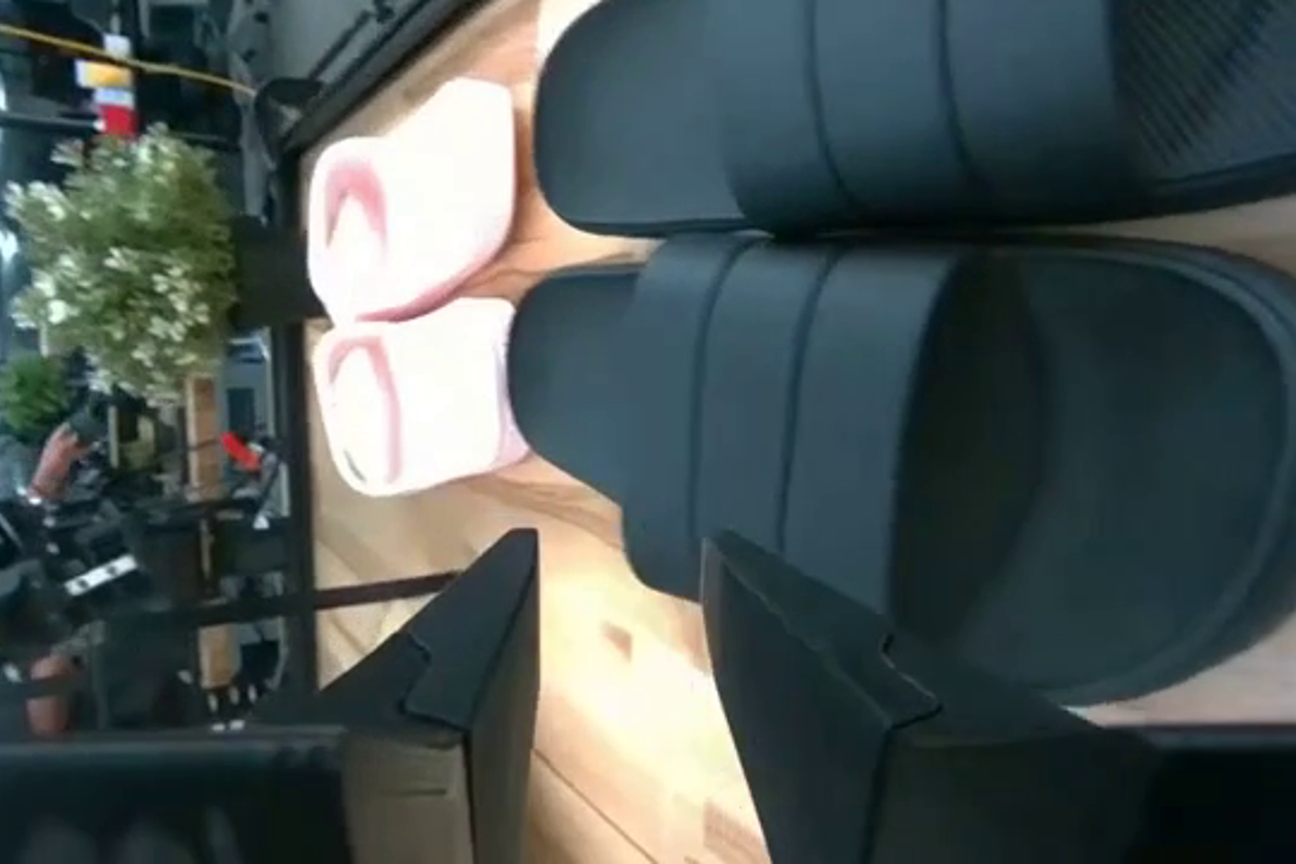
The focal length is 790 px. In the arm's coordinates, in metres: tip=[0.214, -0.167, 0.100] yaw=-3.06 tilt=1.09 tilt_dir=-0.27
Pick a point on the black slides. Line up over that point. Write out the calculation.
Black slides: pixel (930, 433)
Where the gripper would land: (1028, 510)
Gap right in the image: about -0.005 m
Gap up in the image: about 0.015 m
Image right, in the arm's axes = (cos(yaw), sin(yaw)) = (cos(-3.06), sin(-3.06)) = (-0.997, -0.082)
Image up, in the arm's axes = (-sin(yaw), cos(yaw)) = (0.082, -0.997)
Move = gap right * image right + gap up * image up = -0.005 * (-0.997, -0.082) + 0.015 * (0.082, -0.997) = (0.006, -0.015) m
Goal = tip + move = (0.214, -0.167) + (0.006, -0.015) = (0.220, -0.182) m
Length of the move = sqrt(0.006^2 + (-0.015)^2) = 0.016 m
Lined up to begin with (within 0.02 m)? 0.016 < 0.02, so yes
